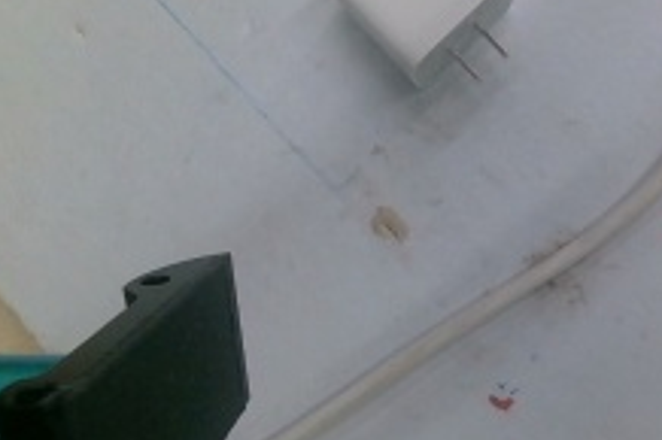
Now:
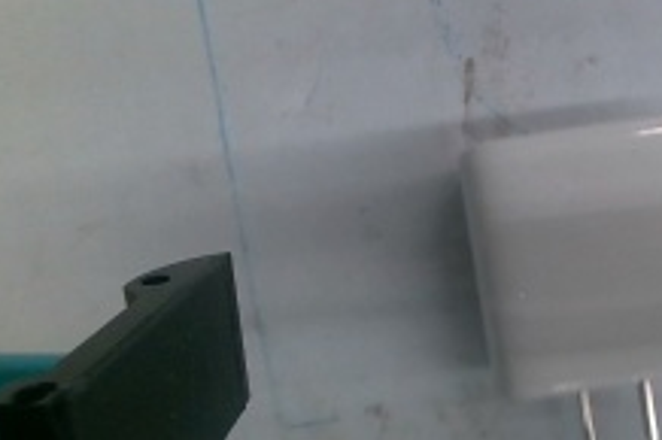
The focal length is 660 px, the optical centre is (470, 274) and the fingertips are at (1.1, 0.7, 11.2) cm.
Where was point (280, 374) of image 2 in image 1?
[319, 165]
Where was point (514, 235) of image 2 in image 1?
out of view
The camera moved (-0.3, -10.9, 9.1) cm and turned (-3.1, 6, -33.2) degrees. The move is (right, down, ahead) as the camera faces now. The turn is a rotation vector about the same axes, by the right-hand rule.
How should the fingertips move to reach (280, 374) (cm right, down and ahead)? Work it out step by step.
Match in image 1: (319, 165)
Lens distortion: small
Without the rotation = (319, 165) rotated by (3.1, -6, 33.2) degrees = (345, 39)
Disparity in y = 39 − 374 = -335 px
Pixels from centre = 39 − 274 = -235 px
Depth = (focal length × move down − pixels from centre × move ahead) ÷ disparity = (660 × (-10.9) − (-235) × 9.1) ÷ (-335) = (-7194 − (-2138.5)) ÷ (-335) = -5055.5 ÷ (-335) = 15.1 cm
Right of the camera = (x − centre x) × depth ÷ focal length = (280 − 470) × 15.1 ÷ 660 = -4.3 cm
Down from the camera = (y − centre y) × depth ÷ focal length = (374 − 274) × 15.1 ÷ 660 = 2.3 cm
Offset = (right, down, depth) − fingertips = (-4.3, 2.3, 15.1) − (1.1, 0.7, 11.2) = (-5.4, 1.6, 3.9) cm
Is that point where the fingertips would close? no
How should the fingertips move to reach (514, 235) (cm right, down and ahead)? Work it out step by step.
Match in image 1: out of view, so can't triangulate
Estimated depth ≈ 13.2 cm
Right of the camera = (x − centre x) × depth ÷ focal length = (514 − 470) × 13.2 ÷ 660 = 0.9 cm
Down from the camera = (y − centre y) × depth ÷ focal length = (235 − 274) × 13.2 ÷ 660 = -0.8 cm
Offset = (right, down, depth) − fingertips = (0.9, -0.8, 13.2) − (1.1, 0.7, 11.2) = (-0.2, -1.5, 2.0) cm
Is that point where the fingertips would close? no
